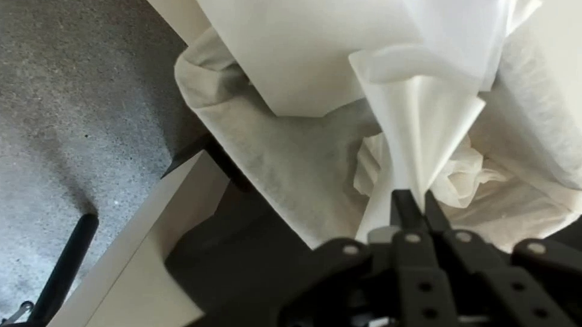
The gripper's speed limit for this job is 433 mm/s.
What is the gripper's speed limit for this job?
433 mm/s
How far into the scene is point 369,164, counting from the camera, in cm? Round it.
28 centimeters
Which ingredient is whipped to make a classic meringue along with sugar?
Egg whites
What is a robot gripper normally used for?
Grasping and moving objects
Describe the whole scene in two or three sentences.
A dark mechanical gripper reaches in from the bottom of the view toward a pile of thin, pale, crumpled sheets. A pale, straight-edged object is at the lower left. Behind it is a speckled grey floor with a dark rod-like object at the left edge.
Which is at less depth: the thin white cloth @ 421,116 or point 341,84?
The thin white cloth @ 421,116
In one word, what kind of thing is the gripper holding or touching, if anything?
Sheet
